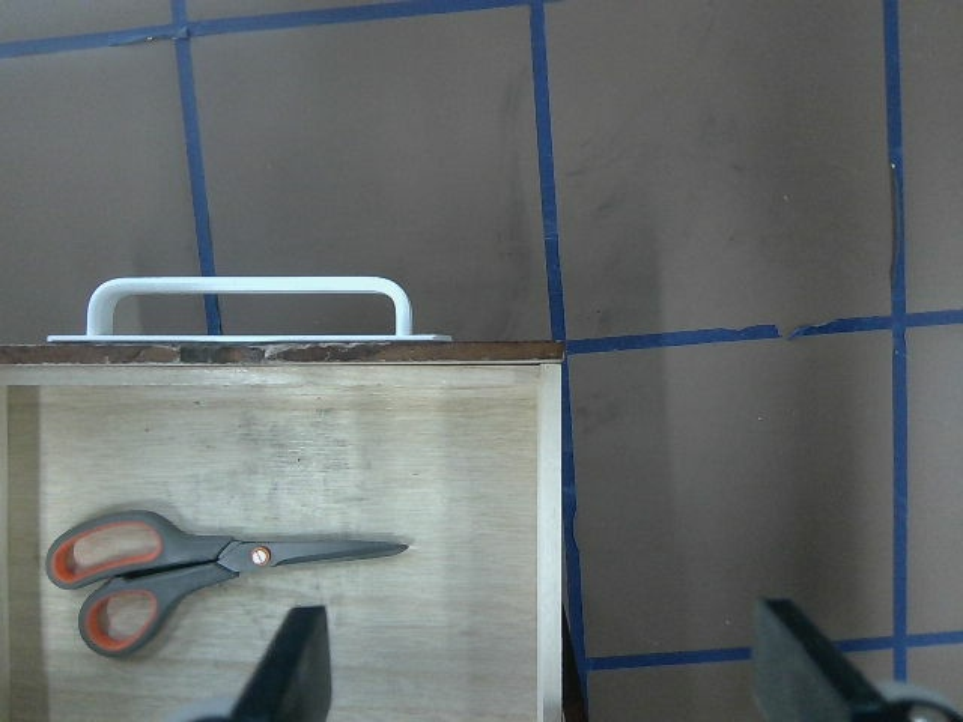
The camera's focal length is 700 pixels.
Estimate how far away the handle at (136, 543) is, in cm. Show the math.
Real size ≈ 3.2 cm
Endpoints: (130, 511), (141, 569)
Size in the image = √((141 − 130)² + (569 − 511)²) = 59 px
Distance from the camera = focal length × real size ÷ size in the image = 700 × 3.2 ÷ 59 = 38.0 cm
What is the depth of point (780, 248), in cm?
48.7
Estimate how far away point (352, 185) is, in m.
0.488
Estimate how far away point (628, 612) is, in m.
0.517
